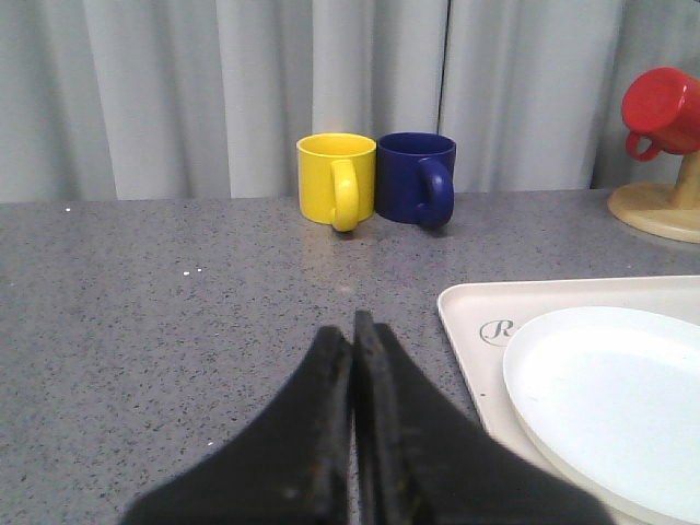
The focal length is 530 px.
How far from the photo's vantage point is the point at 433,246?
55.6cm

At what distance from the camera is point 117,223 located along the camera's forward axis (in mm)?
603

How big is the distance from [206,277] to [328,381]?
0.427 metres

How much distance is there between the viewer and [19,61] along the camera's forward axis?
1.988ft

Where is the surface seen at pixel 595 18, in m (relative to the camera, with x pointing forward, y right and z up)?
(0.593, 0.268, 0.241)

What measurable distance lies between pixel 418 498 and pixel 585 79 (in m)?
0.659

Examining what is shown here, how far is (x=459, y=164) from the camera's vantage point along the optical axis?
66.4cm

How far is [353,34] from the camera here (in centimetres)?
60.1

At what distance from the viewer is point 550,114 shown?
651 mm

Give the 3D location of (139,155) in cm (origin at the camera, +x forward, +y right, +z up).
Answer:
(64.7, -25.4, 9.9)

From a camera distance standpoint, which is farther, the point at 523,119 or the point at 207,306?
the point at 523,119

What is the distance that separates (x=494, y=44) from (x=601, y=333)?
368 mm

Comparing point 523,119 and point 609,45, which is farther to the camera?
point 523,119

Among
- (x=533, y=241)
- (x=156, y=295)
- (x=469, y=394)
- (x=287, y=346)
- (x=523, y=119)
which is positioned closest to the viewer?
(x=469, y=394)

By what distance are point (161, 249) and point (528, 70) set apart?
1.511 feet

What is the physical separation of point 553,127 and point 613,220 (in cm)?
13.3

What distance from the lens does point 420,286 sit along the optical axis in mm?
486

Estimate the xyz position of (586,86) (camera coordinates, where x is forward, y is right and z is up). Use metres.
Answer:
(0.631, 0.275, 0.176)

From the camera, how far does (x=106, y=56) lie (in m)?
0.589

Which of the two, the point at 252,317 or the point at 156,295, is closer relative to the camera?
the point at 252,317

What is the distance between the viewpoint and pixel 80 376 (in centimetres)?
37.6

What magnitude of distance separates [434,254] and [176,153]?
1.130ft

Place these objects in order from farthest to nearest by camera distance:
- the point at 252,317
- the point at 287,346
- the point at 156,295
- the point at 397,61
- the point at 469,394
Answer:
the point at 397,61, the point at 156,295, the point at 252,317, the point at 287,346, the point at 469,394
